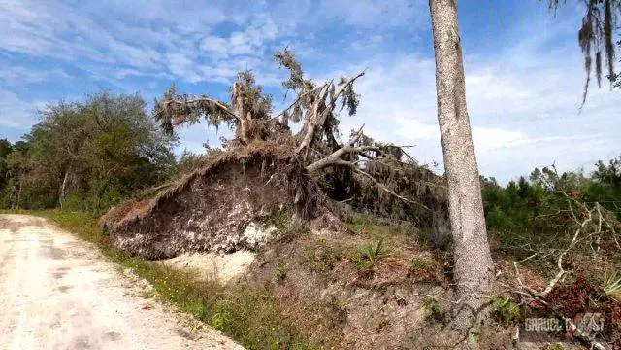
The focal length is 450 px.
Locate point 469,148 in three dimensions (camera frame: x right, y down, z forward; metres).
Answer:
(2.04, -0.34, 5.81)

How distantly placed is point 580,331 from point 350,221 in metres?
7.99

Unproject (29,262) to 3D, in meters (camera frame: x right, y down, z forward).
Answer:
(-7.36, 2.30, 11.81)

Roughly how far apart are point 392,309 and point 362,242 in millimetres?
3262

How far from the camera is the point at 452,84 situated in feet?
19.2

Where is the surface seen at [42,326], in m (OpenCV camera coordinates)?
(-4.11, 2.31, 6.91)

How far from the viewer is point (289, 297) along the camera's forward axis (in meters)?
8.54

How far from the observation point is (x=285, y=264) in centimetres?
962

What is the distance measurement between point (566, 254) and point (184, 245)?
950 centimetres

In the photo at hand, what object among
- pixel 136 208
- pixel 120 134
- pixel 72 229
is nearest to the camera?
pixel 136 208

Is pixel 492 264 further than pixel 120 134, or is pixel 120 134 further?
pixel 120 134

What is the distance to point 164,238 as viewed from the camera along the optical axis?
1280 cm

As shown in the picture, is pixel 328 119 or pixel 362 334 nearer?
pixel 362 334

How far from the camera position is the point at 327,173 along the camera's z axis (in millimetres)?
14914

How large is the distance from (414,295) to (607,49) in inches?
188

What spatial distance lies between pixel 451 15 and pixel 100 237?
14165mm

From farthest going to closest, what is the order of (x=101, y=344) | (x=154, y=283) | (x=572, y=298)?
(x=154, y=283)
(x=101, y=344)
(x=572, y=298)

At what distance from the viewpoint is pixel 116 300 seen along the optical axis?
8.36 meters

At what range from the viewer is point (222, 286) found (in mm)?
10406

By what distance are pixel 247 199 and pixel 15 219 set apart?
19.1 m

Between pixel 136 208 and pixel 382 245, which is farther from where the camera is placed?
pixel 136 208

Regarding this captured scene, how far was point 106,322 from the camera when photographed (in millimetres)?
7145

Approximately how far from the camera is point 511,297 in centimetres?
561
